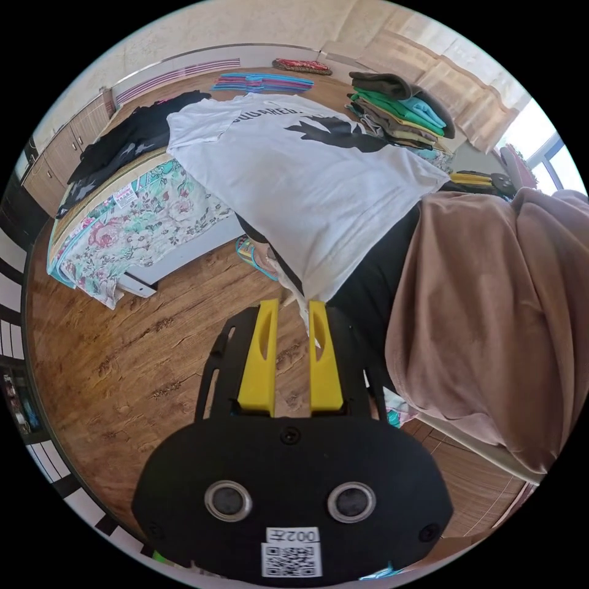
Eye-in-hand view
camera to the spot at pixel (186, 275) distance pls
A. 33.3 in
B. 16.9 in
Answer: A.
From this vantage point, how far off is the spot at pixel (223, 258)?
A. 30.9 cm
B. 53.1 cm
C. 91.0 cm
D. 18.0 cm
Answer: C.
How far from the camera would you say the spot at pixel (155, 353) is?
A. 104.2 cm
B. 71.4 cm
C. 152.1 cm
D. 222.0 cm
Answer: B.
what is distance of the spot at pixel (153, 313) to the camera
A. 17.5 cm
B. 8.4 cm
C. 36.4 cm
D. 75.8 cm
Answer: D.
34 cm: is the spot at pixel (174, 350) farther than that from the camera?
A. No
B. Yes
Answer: B.
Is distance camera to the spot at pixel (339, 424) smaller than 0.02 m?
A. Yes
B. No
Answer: B.
